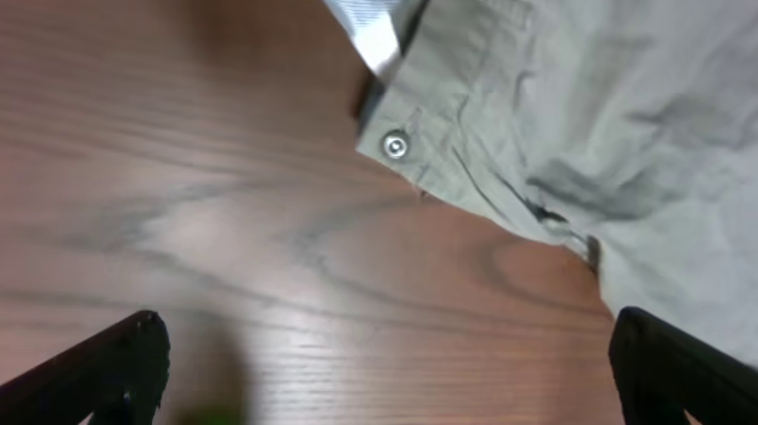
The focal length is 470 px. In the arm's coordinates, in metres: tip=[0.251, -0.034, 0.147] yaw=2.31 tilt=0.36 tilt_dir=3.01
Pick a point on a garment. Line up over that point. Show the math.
Garment: pixel (603, 110)
Spot straight below the gripper: (295, 166)
Offset right in the image ≈ 0.185 m
Offset up in the image ≈ 0.026 m
Image right, in the arm's axes = (cos(yaw), sin(yaw)) = (cos(2.31), sin(2.31)) = (-0.674, 0.739)
Image up, in the arm's axes = (-sin(yaw), cos(yaw)) = (-0.739, -0.674)
Move = offset right × image right + offset up × image up = 0.185 × (-0.674, 0.739) + 0.026 × (-0.739, -0.674) = (-0.144, 0.119) m
Goal = tip + move = (0.251, -0.034) + (-0.144, 0.119) = (0.107, 0.085) m
Distance to move = √((-0.144)² + 0.119²) = 0.187 m
Already lined up (within 0.02 m)? 0.187 ≥ 0.02, so no
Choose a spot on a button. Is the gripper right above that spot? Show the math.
Button: pixel (397, 138)
Spot straight below the gripper: (295, 166)
Offset right in the image ≈ 0.050 m
Offset up in the image ≈ 0.016 m
Image right, in the arm's axes = (cos(yaw), sin(yaw)) = (cos(2.31), sin(2.31)) = (-0.674, 0.739)
Image up, in the arm's axes = (-sin(yaw), cos(yaw)) = (-0.739, -0.674)
Move = offset right × image right + offset up × image up = 0.050 × (-0.674, 0.739) + 0.016 × (-0.739, -0.674) = (-0.046, 0.026) m
Goal = tip + move = (0.251, -0.034) + (-0.046, 0.026) = (0.205, -0.008) m
Distance to move = √((-0.046)² + 0.026²) = 0.053 m
Lined up (within 0.02 m)? 0.053 ≥ 0.02, so no
